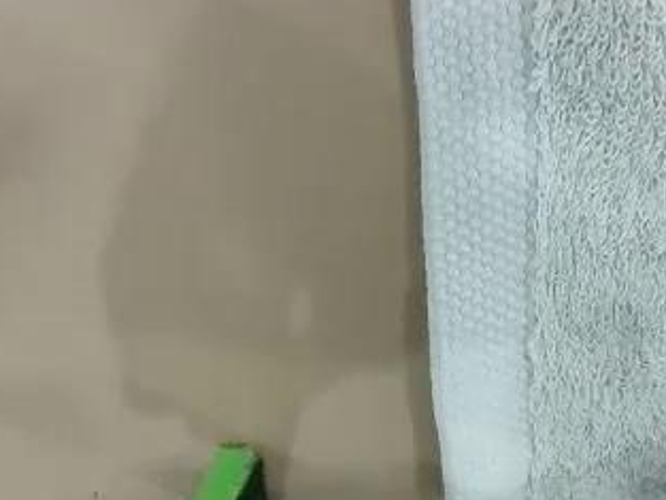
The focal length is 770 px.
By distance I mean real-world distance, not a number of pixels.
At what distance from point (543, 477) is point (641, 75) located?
3.10 inches

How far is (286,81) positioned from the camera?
0.118 metres

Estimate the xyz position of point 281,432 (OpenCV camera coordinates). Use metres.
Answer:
(-0.010, 0.034, 0.141)

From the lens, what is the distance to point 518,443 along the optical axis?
0.456 feet

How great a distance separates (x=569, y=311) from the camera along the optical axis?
0.129 meters

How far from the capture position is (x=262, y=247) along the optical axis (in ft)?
0.421

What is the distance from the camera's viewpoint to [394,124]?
0.120 metres

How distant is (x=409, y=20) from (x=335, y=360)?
6.0 cm

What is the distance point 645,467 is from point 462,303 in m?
0.054

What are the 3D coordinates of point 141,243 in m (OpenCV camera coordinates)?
(-0.033, -0.001, 0.129)

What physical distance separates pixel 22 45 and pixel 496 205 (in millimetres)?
83

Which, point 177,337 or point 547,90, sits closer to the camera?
point 547,90

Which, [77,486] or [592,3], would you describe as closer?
[592,3]

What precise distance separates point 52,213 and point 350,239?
5.2cm

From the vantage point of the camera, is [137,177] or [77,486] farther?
[77,486]

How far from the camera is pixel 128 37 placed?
0.381 feet

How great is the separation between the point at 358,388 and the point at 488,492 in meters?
0.034

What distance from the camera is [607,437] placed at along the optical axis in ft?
0.455

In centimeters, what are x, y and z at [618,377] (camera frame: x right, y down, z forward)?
(5.2, 2.4, 13.4)

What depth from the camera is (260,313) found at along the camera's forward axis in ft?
0.435

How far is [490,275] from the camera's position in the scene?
0.127m
